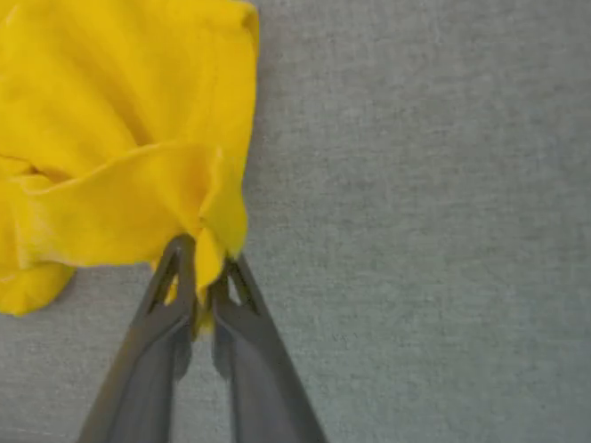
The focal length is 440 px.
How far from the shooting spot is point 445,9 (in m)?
0.123

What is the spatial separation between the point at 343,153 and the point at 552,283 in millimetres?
68

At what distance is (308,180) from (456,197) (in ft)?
0.138

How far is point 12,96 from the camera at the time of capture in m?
0.125

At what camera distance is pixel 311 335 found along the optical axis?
0.499 feet

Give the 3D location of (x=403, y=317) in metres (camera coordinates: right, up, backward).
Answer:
(0.032, -0.029, -0.148)

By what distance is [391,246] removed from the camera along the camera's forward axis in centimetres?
14.3

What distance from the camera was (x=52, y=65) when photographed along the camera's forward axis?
0.122 metres

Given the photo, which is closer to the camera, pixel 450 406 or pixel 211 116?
pixel 211 116

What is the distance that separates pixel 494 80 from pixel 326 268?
0.234ft

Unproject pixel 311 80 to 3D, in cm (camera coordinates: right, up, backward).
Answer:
(0.5, 4.2, -13.3)

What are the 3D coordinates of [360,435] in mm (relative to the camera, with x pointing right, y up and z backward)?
(21, -72, -159)

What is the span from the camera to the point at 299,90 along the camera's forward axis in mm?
134

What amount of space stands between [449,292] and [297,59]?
0.272 ft

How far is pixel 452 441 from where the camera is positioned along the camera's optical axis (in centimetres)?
15.6

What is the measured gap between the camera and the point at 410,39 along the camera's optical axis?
0.414 feet

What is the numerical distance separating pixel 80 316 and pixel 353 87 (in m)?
0.131

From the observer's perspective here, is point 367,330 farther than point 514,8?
Yes

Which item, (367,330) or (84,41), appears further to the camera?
(367,330)

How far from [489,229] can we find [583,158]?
3.0 cm

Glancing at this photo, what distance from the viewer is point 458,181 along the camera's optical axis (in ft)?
0.448
